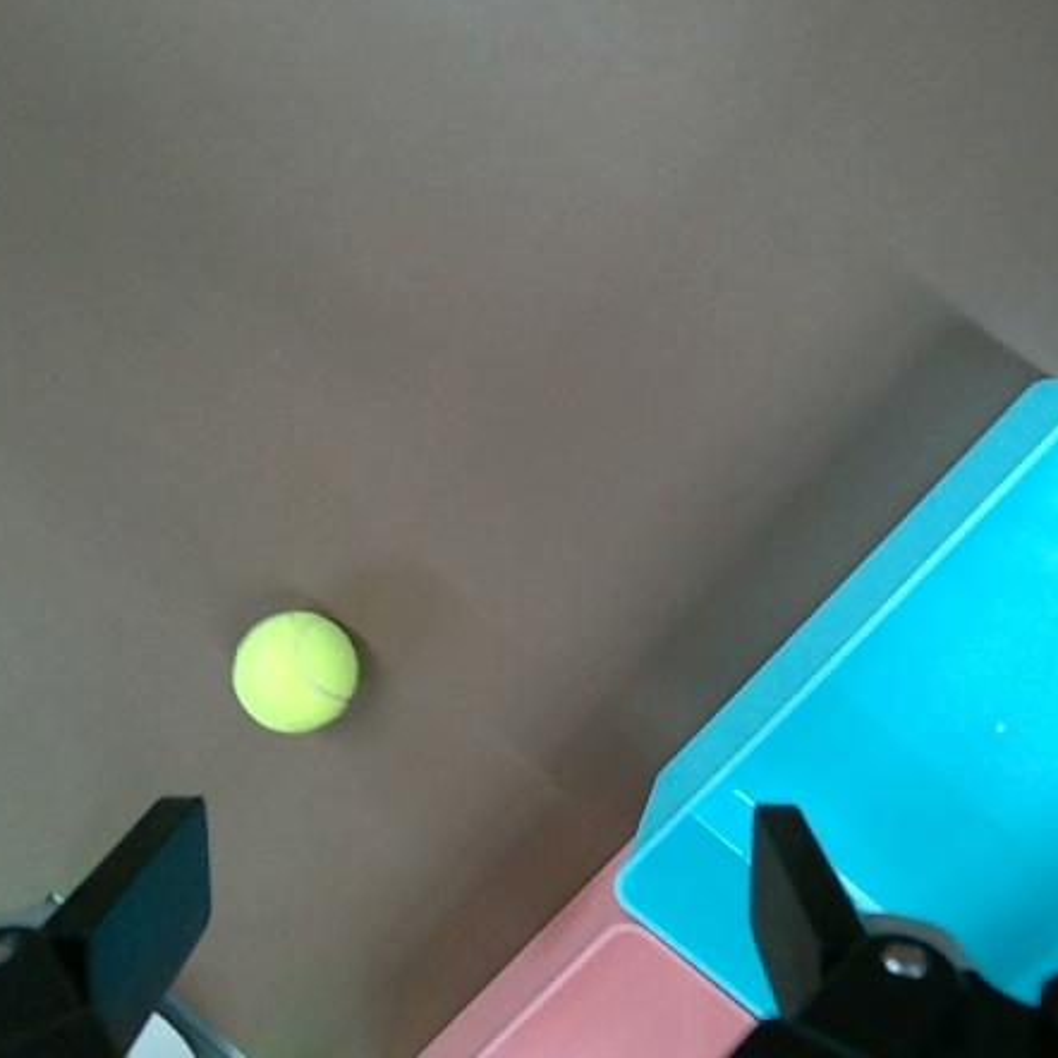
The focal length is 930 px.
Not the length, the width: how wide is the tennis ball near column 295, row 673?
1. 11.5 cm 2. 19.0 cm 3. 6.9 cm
3.
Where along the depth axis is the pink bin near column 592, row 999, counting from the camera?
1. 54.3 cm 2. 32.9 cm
1.
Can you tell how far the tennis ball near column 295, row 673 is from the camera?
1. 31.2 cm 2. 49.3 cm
2.
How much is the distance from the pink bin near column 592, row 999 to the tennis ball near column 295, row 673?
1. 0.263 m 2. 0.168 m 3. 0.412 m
1.
